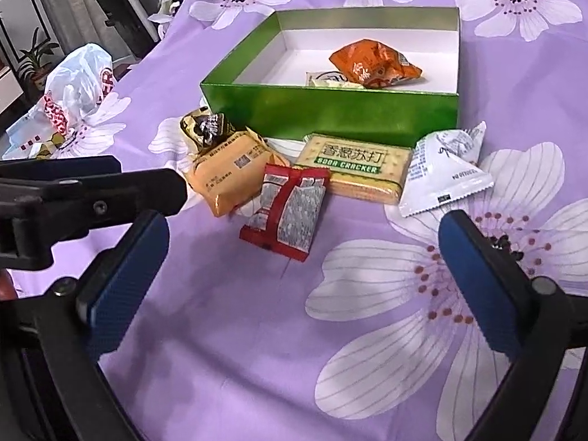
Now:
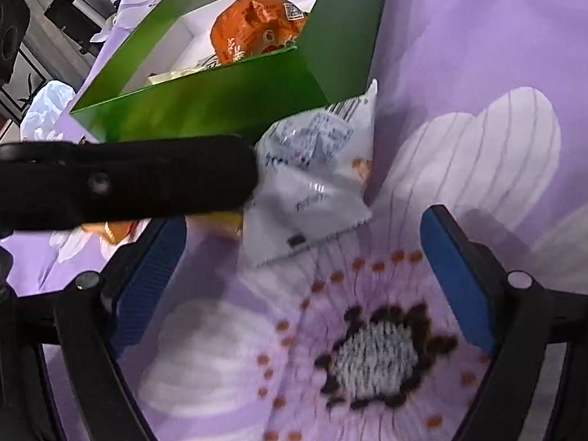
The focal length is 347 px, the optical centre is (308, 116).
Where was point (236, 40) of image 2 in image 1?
[362, 65]
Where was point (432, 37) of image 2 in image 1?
[496, 104]
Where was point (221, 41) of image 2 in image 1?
[343, 63]
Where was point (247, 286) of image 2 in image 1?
[398, 230]
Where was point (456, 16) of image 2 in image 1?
[510, 94]
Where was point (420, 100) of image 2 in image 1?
[490, 139]
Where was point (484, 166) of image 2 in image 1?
[528, 177]
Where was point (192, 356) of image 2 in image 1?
[359, 276]
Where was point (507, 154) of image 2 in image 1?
[539, 174]
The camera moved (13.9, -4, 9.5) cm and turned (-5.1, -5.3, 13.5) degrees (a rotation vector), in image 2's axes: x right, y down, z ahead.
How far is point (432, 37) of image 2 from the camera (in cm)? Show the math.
Same point in image 1: (496, 104)
Lens distortion: too large to triangulate
Depth by eye ≈ 21.7 cm
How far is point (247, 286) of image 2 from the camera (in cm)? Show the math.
Same point in image 1: (398, 230)
Lens distortion: too large to triangulate
Depth by eye ≈ 15.5 cm
